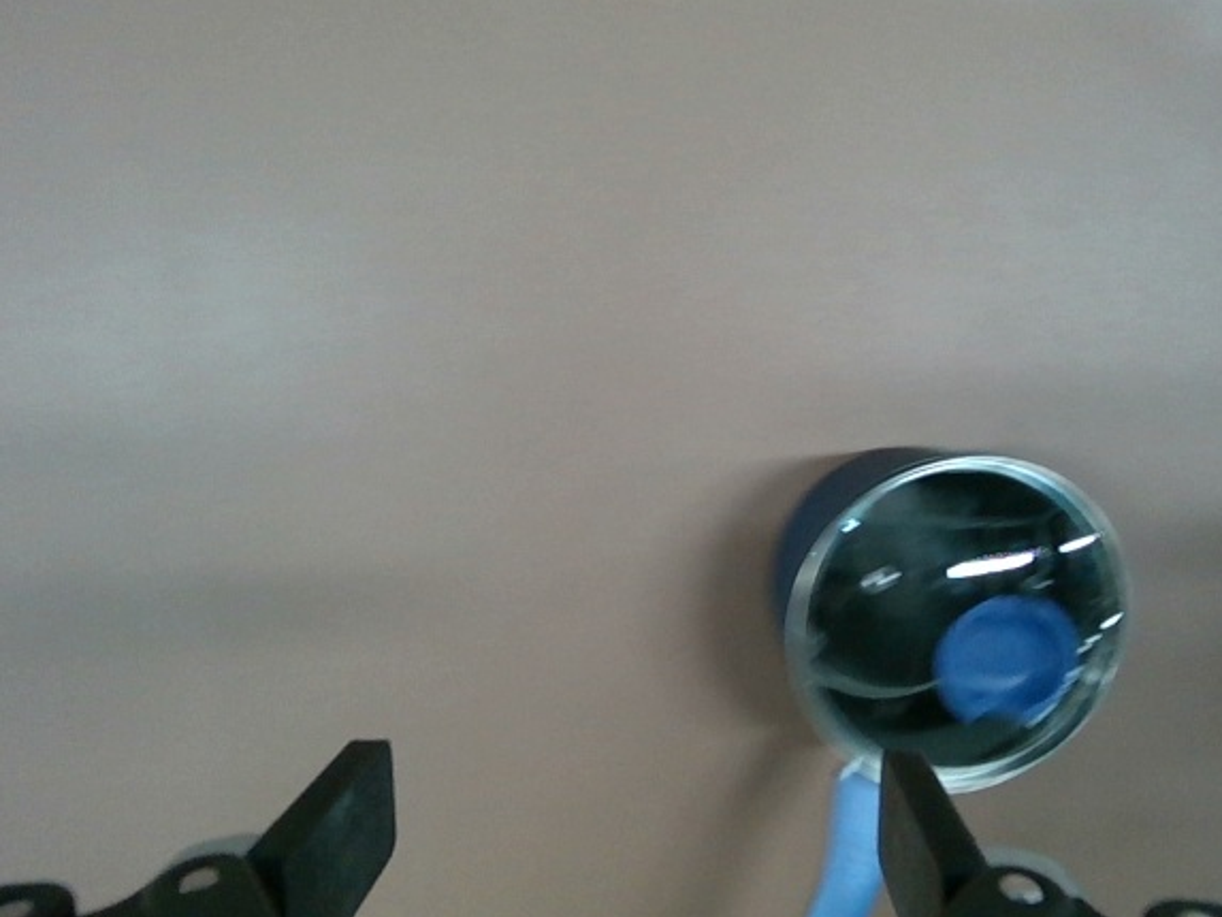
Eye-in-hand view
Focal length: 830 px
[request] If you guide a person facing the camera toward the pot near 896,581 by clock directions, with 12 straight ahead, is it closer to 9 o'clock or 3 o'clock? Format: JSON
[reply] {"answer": "9 o'clock"}
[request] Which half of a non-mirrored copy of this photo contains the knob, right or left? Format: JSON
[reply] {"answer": "right"}
